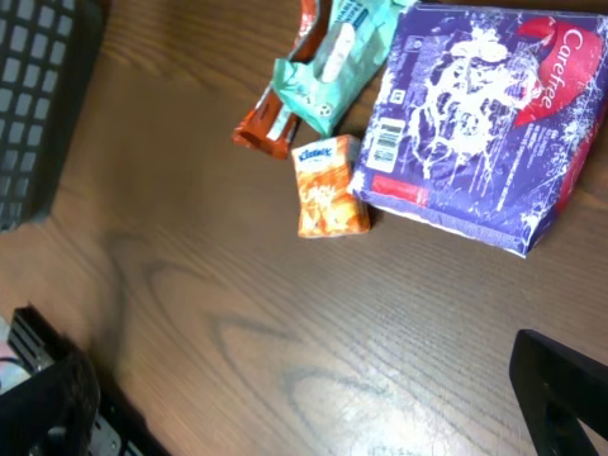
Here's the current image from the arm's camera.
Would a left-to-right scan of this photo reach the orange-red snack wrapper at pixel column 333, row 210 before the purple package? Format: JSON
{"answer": "yes"}
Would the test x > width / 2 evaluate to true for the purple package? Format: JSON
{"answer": "yes"}
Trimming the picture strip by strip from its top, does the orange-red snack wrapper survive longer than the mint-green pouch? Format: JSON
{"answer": "yes"}
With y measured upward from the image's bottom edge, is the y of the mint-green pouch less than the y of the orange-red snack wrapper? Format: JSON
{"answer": "no"}
